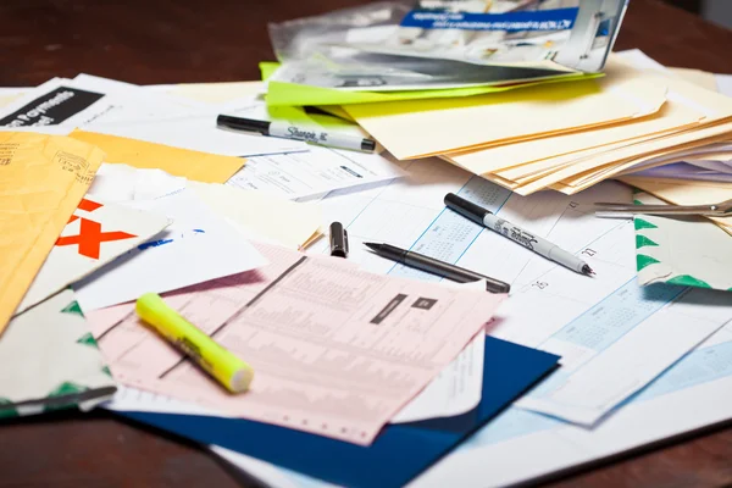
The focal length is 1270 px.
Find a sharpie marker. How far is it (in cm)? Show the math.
Position in the image: (297, 133)
Endpoints: (216, 118), (375, 145)
Apparent size = sqrt((375 - 216)**2 + (145 - 118)**2) = 161 px
Actual size ~ 13.6 cm
Distance from the camera = focal length * actual size / apparent size = 1270 * 13.6 / 161 = 107.3 cm
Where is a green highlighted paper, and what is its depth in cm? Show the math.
Position in the image: (377, 96)
Endpoints: (265, 96), (602, 75)
Apparent size = sqrt((602 - 265)**2 + (96 - 75)**2) = 338 px
Actual size ~ 29.1 cm
Distance from the camera = focal length * actual size / apparent size = 1270 * 29.1 / 338 = 109.3 cm
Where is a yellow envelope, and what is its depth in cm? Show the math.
Position in the image: (510, 112)
Endpoints: (369, 132), (664, 93)
Apparent size = sqrt((664 - 369)**2 + (132 - 93)**2) = 298 px
Actual size ~ 24.8 cm
Distance from the camera = focal length * actual size / apparent size = 1270 * 24.8 / 298 = 105.7 cm
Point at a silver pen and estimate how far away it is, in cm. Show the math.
Position in the image: (516, 233)
Endpoints: (445, 198), (593, 273)
Apparent size = sqrt((593 - 445)**2 + (273 - 198)**2) = 166 px
Actual size ~ 12.3 cm
Distance from the camera = focal length * actual size / apparent size = 1270 * 12.3 / 166 = 94.1 cm
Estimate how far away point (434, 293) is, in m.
0.859
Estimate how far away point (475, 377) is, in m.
0.794
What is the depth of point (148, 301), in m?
0.828
